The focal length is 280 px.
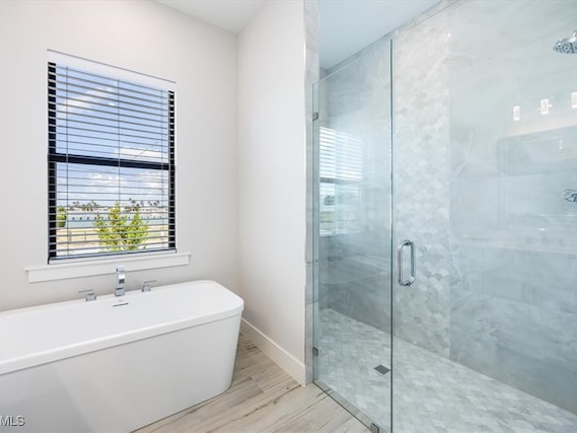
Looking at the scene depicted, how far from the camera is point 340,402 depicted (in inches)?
69.5

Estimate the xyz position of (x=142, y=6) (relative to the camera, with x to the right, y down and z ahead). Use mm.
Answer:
(-1181, -1692, 2248)

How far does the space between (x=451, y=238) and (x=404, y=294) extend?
60 centimetres

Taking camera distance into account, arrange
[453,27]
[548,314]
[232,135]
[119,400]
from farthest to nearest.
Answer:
[232,135], [453,27], [548,314], [119,400]

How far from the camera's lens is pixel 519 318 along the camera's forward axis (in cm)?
191

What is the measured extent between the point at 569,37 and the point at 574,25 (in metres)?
0.07

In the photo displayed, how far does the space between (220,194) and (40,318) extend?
1.57m

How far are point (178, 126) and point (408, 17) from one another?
7.07ft

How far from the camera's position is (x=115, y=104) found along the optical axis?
2202mm

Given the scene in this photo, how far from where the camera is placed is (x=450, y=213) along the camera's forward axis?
2.24 metres

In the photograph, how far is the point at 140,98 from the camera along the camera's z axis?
7.56ft

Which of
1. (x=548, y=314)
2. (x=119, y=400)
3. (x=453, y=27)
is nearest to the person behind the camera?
(x=119, y=400)

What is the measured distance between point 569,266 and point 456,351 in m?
0.94

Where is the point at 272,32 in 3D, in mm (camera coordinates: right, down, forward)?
(-133, -1452, 2243)

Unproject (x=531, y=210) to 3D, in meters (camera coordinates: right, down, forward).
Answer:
(1.54, -0.04, 1.85)

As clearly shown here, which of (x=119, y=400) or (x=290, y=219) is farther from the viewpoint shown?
(x=290, y=219)

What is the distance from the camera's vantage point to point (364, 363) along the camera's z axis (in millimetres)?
1892

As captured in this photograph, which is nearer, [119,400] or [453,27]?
[119,400]

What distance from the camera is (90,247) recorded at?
6.94 feet

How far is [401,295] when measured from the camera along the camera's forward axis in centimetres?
243

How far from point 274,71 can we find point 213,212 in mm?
1313

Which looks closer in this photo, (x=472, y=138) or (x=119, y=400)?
(x=119, y=400)

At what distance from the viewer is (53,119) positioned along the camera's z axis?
6.41ft
